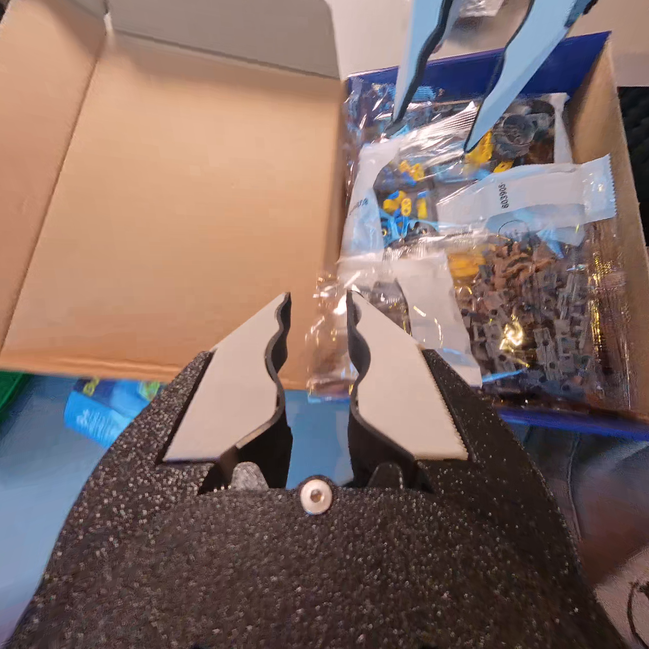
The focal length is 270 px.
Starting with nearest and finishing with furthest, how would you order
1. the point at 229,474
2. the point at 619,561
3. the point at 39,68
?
the point at 229,474
the point at 619,561
the point at 39,68

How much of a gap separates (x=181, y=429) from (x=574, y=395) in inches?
9.70

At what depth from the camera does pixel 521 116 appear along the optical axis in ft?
0.793

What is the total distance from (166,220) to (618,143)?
364mm

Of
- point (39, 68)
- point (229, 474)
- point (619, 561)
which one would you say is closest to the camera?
point (229, 474)

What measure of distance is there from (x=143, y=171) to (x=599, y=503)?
444 mm

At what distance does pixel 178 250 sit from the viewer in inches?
8.74

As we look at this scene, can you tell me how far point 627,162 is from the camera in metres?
0.204

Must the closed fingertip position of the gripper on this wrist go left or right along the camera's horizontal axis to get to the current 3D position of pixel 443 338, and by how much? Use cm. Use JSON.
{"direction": "right", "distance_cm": 8.7}

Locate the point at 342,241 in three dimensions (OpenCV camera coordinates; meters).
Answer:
(0.018, -0.081, 0.265)

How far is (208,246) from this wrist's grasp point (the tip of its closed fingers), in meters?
0.131

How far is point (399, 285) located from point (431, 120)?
0.172 m

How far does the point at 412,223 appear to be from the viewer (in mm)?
244

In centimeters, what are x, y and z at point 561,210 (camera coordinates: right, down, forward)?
(18.6, -9.0, 21.4)

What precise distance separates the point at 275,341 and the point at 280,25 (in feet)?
1.017

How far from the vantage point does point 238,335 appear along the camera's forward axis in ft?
0.337

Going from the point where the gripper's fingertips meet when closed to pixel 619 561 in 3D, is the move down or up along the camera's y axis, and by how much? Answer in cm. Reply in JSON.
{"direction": "down", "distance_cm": 17.7}

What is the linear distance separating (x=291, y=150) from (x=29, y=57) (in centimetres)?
21.1

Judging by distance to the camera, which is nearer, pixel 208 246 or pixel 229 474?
pixel 229 474

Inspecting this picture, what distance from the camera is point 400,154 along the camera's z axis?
0.259 m

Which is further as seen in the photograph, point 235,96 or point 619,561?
point 235,96

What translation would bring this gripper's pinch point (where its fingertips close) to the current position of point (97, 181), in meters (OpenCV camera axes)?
(-0.187, -0.104, 0.072)

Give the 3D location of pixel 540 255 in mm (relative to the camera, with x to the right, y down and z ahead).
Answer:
(171, -55, 216)

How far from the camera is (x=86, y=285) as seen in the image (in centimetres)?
20.8

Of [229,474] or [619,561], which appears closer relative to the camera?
[229,474]

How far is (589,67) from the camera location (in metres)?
0.244

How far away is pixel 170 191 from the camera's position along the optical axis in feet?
0.758
